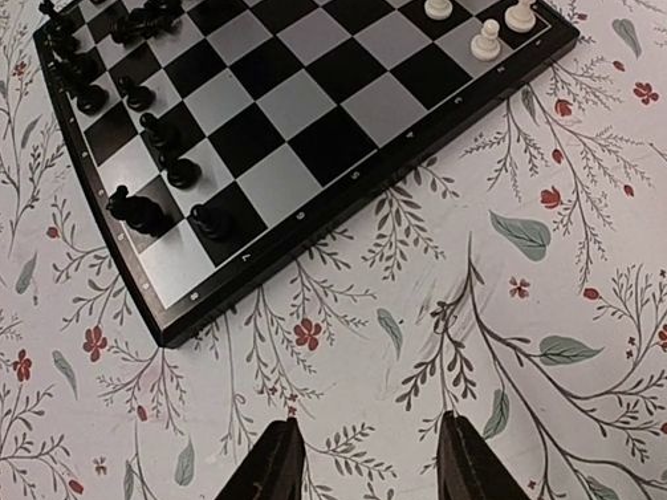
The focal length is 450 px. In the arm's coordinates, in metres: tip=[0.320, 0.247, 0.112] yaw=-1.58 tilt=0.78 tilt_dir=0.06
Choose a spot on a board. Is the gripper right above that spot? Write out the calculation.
Board: at (308, 82)
Spot straight below the gripper: (384, 399)
Gap right in the image: about -0.033 m
Gap up in the image: about 0.157 m
Image right, in the arm's axes = (cos(yaw), sin(yaw)) = (cos(-1.58), sin(-1.58)) = (-0.009, -1.000)
Image up, in the arm's axes = (-sin(yaw), cos(yaw)) = (1.000, -0.009)
Move = gap right * image right + gap up * image up = -0.033 * (-0.009, -1.000) + 0.157 * (1.000, -0.009) = (0.157, 0.032) m
Target = tip + move = (0.320, 0.247) + (0.157, 0.032) = (0.477, 0.279) m
Length of the move = sqrt(0.157^2 + 0.032^2) = 0.160 m
Lined up (within 0.02 m)? 0.160 >= 0.02, so no
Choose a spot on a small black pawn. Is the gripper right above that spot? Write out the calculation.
Small black pawn: at (214, 222)
Spot straight below the gripper: (384, 399)
Gap right in the image: about -0.075 m
Gap up in the image: about 0.079 m
Image right, in the arm's axes = (cos(yaw), sin(yaw)) = (cos(-1.58), sin(-1.58)) = (-0.009, -1.000)
Image up, in the arm's axes = (-sin(yaw), cos(yaw)) = (1.000, -0.009)
Move = gap right * image right + gap up * image up = -0.075 * (-0.009, -1.000) + 0.079 * (1.000, -0.009) = (0.080, 0.074) m
Target = tip + move = (0.320, 0.247) + (0.080, 0.074) = (0.400, 0.321) m
Length of the move = sqrt(0.080^2 + 0.074^2) = 0.109 m
Lined up (within 0.02 m)? 0.109 >= 0.02, so no
